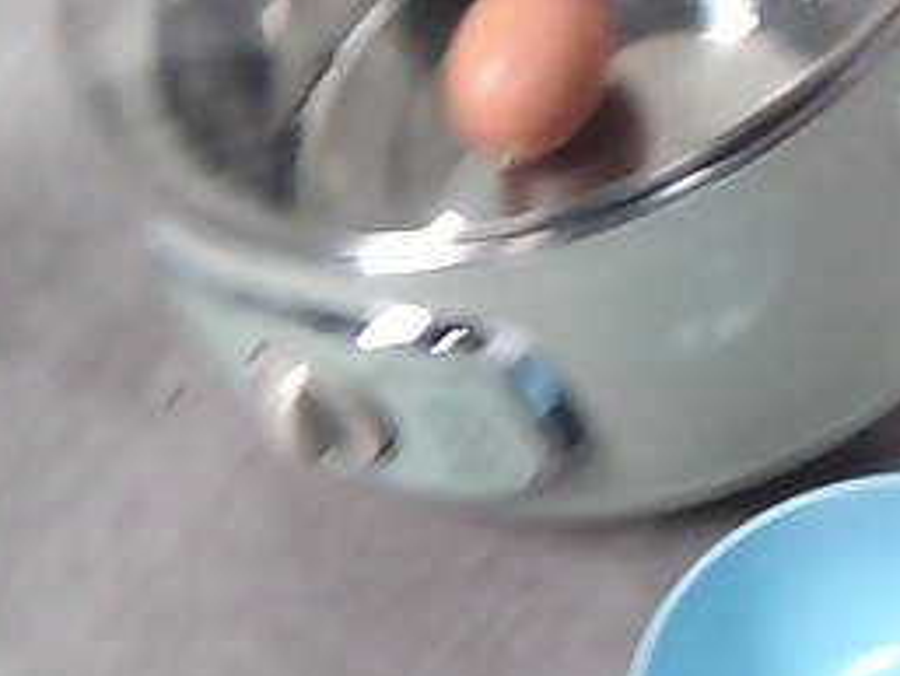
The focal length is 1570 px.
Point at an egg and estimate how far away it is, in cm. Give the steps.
Pixel: (530, 57)
Endpoints: (472, 3), (586, 117)
Size in pixels = sqrt((586 - 472)^2 + (117 - 3)^2) = 161 px
Physical size ≈ 4.4 cm
Depth = focal length * physical size / size in pixels = 1570 * 4.4 / 161 = 42.9 cm
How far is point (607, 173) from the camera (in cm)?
44.7
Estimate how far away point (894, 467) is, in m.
0.420
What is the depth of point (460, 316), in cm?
34.3
